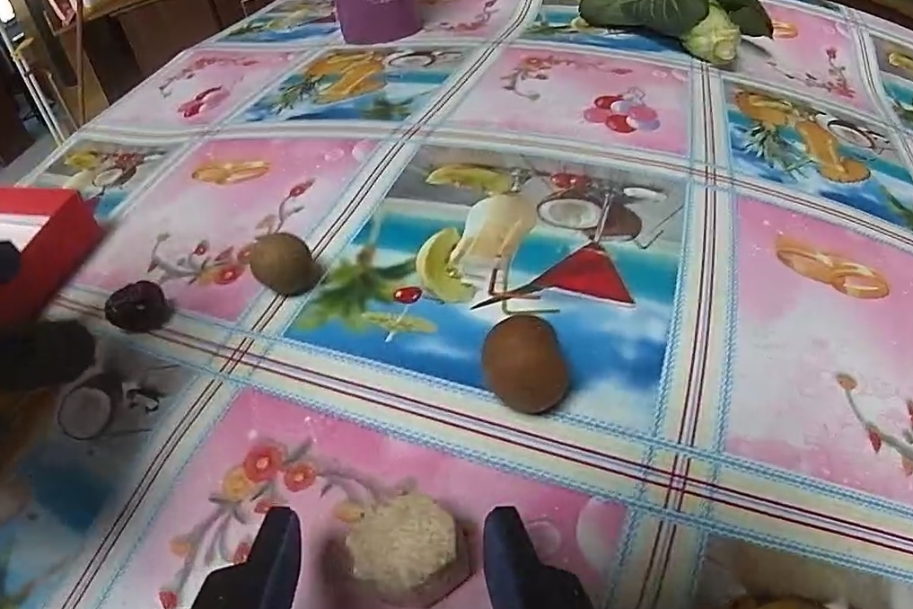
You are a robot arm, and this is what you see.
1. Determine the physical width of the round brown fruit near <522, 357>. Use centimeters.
2.1 centimeters
